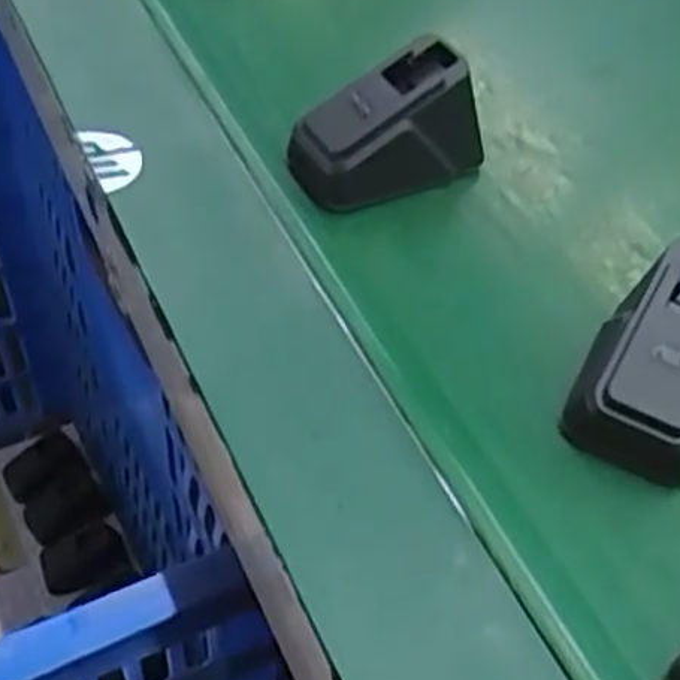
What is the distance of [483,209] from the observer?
1.181 feet

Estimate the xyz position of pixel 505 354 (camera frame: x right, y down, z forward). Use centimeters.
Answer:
(5.3, 0.5, 31.4)

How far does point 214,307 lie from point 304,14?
3.016 ft

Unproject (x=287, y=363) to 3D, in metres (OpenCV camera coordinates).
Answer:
(-0.016, 0.007, 0.295)

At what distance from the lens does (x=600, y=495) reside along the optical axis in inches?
11.37

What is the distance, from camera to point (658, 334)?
0.931 feet

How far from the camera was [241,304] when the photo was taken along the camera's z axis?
12.23 inches

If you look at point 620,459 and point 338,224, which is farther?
point 338,224

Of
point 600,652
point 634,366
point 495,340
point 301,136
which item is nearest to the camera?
point 600,652

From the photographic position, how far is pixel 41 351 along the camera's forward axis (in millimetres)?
877

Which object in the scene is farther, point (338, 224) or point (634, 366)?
point (338, 224)

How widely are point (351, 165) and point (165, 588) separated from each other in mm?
165

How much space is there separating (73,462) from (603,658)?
0.642 m

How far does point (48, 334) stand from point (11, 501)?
0.509 ft

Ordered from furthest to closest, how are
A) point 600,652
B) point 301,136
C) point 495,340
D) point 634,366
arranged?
point 301,136 → point 495,340 → point 634,366 → point 600,652

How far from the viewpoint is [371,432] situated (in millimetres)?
280

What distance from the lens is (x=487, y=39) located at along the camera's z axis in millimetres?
1180

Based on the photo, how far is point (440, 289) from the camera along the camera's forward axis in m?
0.333

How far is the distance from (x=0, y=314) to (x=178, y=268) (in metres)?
0.529

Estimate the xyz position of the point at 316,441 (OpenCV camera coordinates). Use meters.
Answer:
(-0.007, 0.030, 0.281)

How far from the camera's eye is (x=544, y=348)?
314 mm

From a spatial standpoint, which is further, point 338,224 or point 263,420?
point 338,224

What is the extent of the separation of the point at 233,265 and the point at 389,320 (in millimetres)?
55
